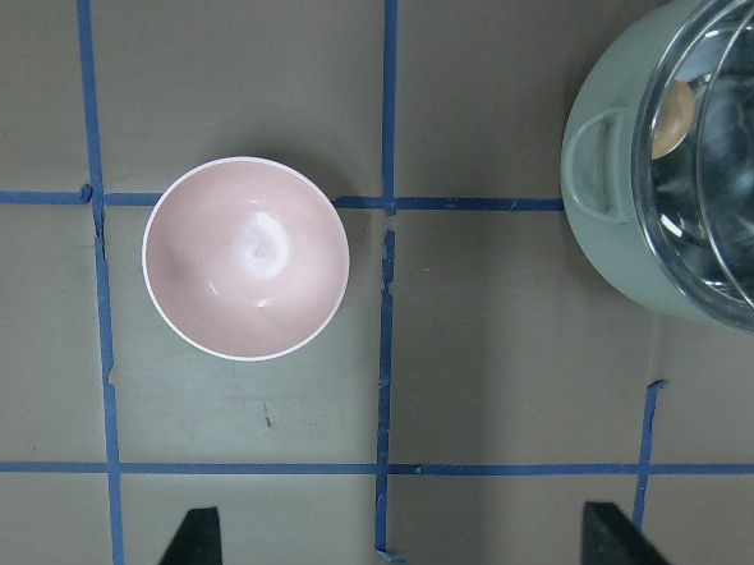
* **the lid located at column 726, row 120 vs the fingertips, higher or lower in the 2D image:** higher
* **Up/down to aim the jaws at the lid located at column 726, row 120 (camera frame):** up
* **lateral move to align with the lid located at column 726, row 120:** 260mm to the right
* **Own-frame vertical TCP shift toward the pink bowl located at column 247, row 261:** up
